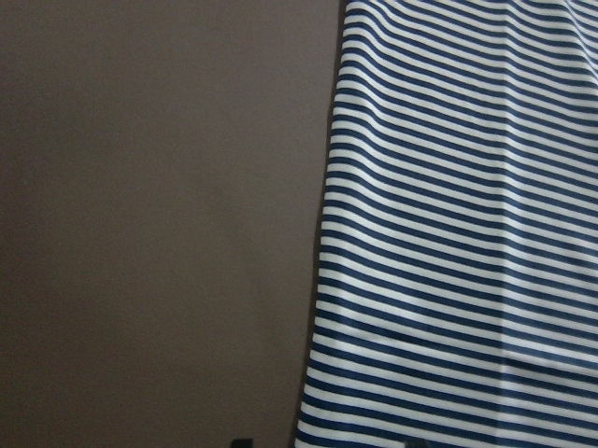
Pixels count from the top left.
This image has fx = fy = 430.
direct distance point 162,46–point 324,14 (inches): 2.9
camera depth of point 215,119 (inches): 7.0
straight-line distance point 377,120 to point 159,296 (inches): 4.6
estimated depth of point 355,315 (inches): 6.7
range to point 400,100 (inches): 7.7
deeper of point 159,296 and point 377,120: point 377,120
